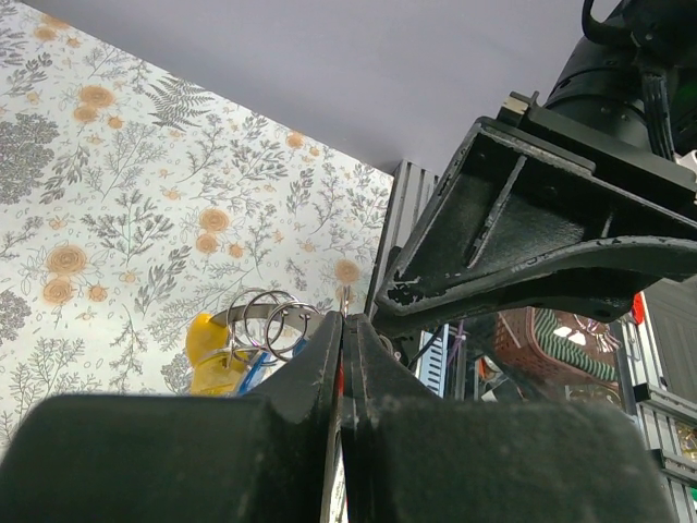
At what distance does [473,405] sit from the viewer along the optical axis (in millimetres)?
33

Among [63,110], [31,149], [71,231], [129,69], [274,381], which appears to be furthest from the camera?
[129,69]

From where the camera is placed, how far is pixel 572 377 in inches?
28.34

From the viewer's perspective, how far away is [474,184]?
174mm

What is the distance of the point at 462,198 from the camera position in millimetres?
172

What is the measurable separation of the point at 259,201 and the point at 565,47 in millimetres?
498

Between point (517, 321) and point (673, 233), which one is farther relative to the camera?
point (517, 321)

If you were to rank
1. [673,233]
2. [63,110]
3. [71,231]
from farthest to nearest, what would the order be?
[63,110]
[71,231]
[673,233]

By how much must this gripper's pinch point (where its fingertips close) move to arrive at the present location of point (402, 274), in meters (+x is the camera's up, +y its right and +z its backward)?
(0.016, 0.023, -0.012)

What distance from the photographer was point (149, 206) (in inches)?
22.23

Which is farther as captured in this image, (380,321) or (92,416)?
(380,321)

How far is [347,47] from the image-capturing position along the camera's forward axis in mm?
662

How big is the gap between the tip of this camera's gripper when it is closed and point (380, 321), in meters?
0.032

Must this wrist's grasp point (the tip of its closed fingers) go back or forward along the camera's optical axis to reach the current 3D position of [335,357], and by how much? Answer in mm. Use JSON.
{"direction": "back", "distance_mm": 49}

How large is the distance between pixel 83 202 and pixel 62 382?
23.1cm

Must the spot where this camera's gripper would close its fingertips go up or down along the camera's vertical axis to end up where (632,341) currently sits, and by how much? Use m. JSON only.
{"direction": "down", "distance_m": 0.124}

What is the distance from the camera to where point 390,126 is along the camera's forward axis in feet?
2.500

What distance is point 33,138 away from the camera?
55.0 cm

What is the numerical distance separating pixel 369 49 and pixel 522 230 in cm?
59.2

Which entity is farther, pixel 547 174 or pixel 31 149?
pixel 31 149

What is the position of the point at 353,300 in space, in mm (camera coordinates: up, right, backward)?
(-48, 3, -614)

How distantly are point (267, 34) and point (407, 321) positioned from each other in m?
0.649

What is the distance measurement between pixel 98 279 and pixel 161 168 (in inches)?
7.56

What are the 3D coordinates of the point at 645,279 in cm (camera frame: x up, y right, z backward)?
(-0.5, 13.2, -18.8)

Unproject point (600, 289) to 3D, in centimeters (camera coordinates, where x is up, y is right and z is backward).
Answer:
(-1.0, 11.4, -19.2)

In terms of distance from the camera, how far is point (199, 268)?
1.798 ft

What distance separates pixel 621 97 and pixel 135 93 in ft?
2.228
